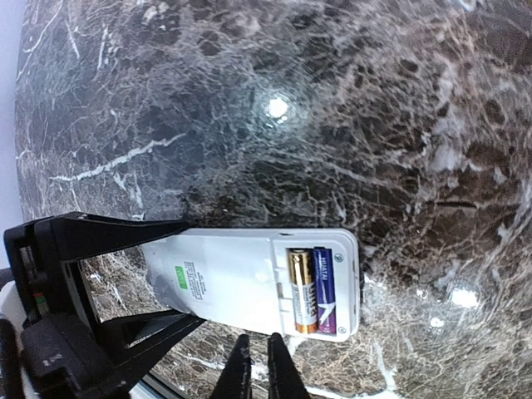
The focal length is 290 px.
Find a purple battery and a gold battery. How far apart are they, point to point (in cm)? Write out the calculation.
Purple battery: pixel (322, 255), depth: about 11.6 cm
Gold battery: pixel (300, 258), depth: about 12.1 cm
Difference across the image: about 0.9 cm
Depth difference = 12.1 - 11.6 = 0.5 cm
Straight-line distance = sqrt(difference across the image^2 + depth difference^2) = sqrt(0.9^2 + 0.5^2) = 1.0 cm
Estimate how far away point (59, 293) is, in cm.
10.7
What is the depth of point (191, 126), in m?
0.159
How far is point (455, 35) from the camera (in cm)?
8.1
